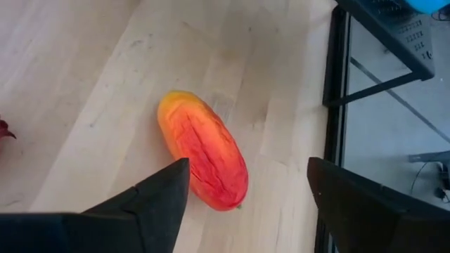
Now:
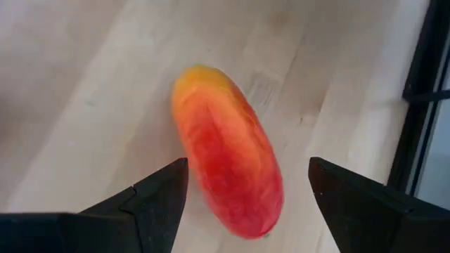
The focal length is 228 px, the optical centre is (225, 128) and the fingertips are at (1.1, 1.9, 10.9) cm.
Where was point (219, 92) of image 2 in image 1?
[195, 106]
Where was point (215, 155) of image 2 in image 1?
[197, 152]
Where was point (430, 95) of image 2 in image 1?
[340, 101]
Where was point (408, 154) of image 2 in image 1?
[333, 146]
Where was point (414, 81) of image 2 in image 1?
[327, 91]
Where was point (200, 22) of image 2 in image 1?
[170, 61]
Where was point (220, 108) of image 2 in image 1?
[197, 117]
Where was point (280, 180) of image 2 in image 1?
[244, 165]
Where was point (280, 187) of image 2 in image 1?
[245, 170]
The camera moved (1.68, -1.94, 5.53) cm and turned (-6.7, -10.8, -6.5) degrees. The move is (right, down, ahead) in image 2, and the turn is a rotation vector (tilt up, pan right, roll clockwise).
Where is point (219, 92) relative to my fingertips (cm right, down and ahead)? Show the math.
In image 1: (195, 106)
Lens distortion: small
Corrected for the turn = (195, 106) rotated by (6.7, 10.8, 6.5) degrees = (242, 78)
Shift in x = 242 − 219 = 23 px
Pixels from centre = 242 − 225 = 17 px
Depth = (focal length × move right − pixels from centre × move ahead) ÷ shift = (228 × 1.68 − 17 × 5.53) ÷ 23 = (383.04 − 94.01) ÷ 23 = 289.03 ÷ 23 = 12.6 cm
Right of the camera = (x − centre x) × depth ÷ focal length = (219 − 225) × 12.6 ÷ 228 = -0.3 cm
Down from the camera = (y − centre y) × depth ÷ focal length = (92 − 128) × 12.6 ÷ 228 = -2.0 cm
Offset = (right, down, depth) − fingertips = (-0.3, -2.0, 12.6) − (1.1, 1.9, 10.9) = (-1.4, -3.9, 1.7) cm
Would the fingertips close on that exact spot? no
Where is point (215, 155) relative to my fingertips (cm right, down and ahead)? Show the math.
In image 1: (197, 152)
Lens distortion: small
Corrected for the turn = (197, 152) rotated by (6.7, 10.8, 6.5) degrees = (239, 124)
Shift in y = 124 − 155 = -31 px
Pixels from centre = 124 − 128 = -4 px
Depth = (focal length × move down − pixels from centre × move ahead) ÷ shift = (228 × (-1.94) − (-4) × 5.53) ÷ (-31) = (-442.32 − (-22.12)) ÷ (-31) = -420.2 ÷ (-31) = 13.6 cm
Right of the camera = (x − centre x) × depth ÷ focal length = (215 − 225) × 13.6 ÷ 228 = -0.6 cm
Down from the camera = (y − centre y) × depth ÷ focal length = (155 − 128) × 13.6 ÷ 228 = 1.6 cm
Offset = (right, down, depth) − fingertips = (-0.6, 1.6, 13.6) − (1.1, 1.9, 10.9) = (-1.7, -0.3, 2.7) cm
Would the fingertips close on that exact spot? no
